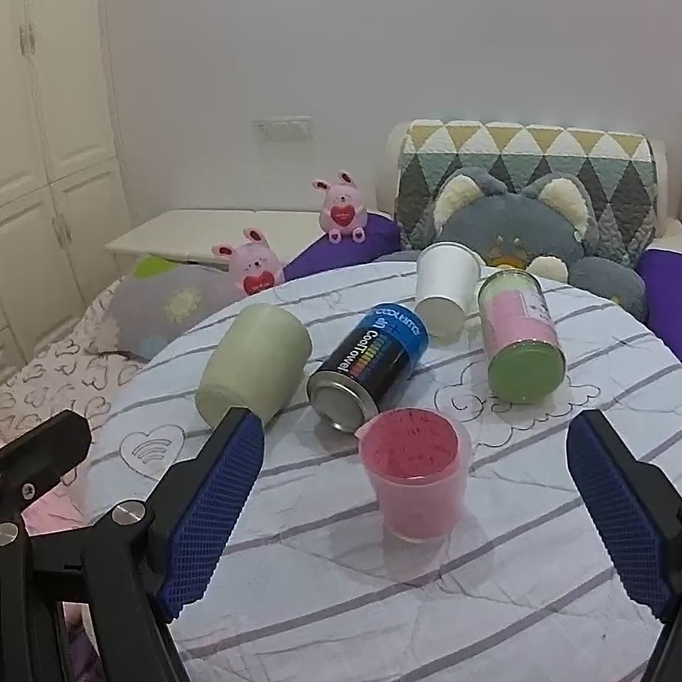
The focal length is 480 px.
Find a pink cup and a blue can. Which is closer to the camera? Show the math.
Pink cup: pixel (414, 455), depth ≈ 28.0 cm
Blue can: pixel (372, 364), depth ≈ 36.4 cm
Depths: 28.0 < 36.4
Closer: pink cup
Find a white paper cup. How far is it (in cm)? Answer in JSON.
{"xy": [449, 269], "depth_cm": 49.7}
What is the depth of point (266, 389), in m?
0.361
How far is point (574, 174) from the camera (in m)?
1.091
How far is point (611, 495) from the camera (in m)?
0.085
